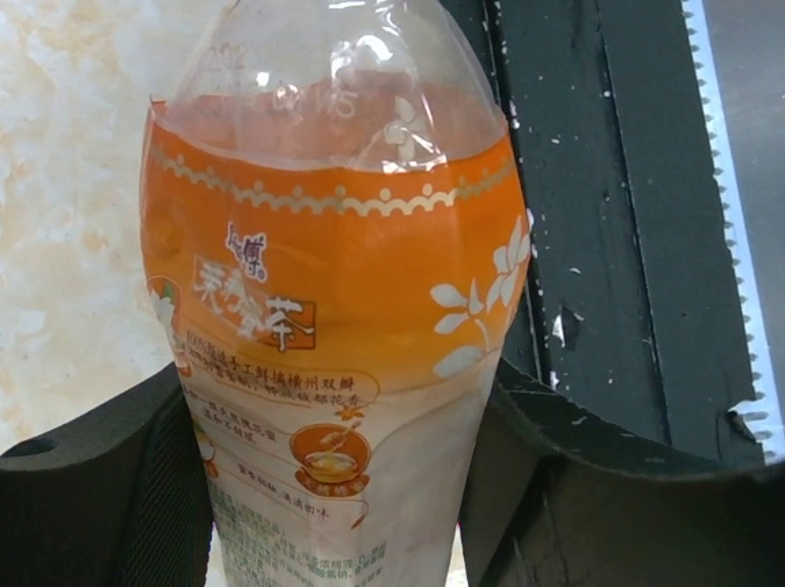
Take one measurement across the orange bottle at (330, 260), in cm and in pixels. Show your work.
Actual size: about 5.7 cm
Edge pixels: (143, 260), (528, 260)
Apparent size = 528 - 143 = 385 px
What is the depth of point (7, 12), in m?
0.35
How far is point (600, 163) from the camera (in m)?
0.34
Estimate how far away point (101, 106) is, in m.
0.34
